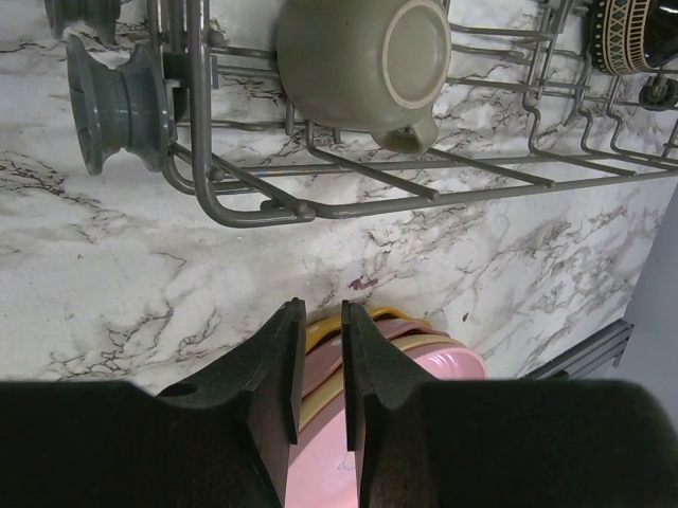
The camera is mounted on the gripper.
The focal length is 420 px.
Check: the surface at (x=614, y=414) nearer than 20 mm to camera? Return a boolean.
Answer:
False
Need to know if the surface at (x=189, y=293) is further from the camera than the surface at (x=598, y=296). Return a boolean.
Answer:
False
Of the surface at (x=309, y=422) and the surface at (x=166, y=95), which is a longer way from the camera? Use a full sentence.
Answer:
Of the pair the surface at (x=309, y=422) and the surface at (x=166, y=95), the one farther out is the surface at (x=309, y=422).
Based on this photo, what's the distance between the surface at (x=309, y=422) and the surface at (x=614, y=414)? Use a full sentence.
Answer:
From the surface at (x=309, y=422) to the surface at (x=614, y=414) it is 192 mm.
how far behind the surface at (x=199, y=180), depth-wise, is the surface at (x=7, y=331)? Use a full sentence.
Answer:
The front-to-back separation from the surface at (x=199, y=180) back to the surface at (x=7, y=331) is 70 mm.
